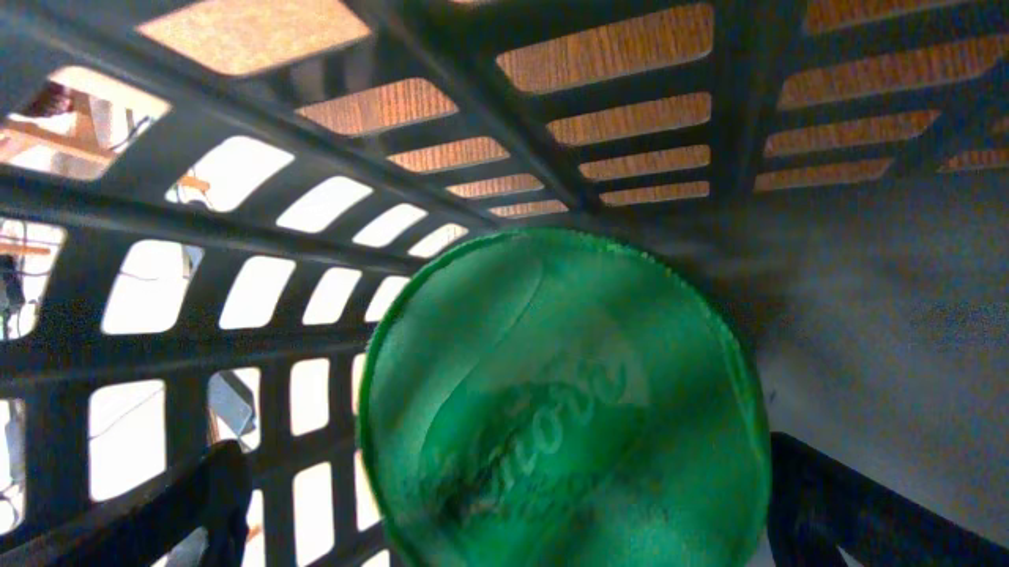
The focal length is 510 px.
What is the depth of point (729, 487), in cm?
6.9
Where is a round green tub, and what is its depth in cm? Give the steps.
Position in the image: (560, 394)
Endpoints: (360, 396), (762, 396)
Size in the image = 762 − 360 = 402 px
Real size ≈ 6.5 cm
Depth = focal length × real size ÷ size in the image = 510 × 6.5 ÷ 402 = 8.2 cm
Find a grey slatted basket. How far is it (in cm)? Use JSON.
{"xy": [883, 315], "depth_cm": 13.1}
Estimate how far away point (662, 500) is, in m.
0.072
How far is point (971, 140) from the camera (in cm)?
9.6
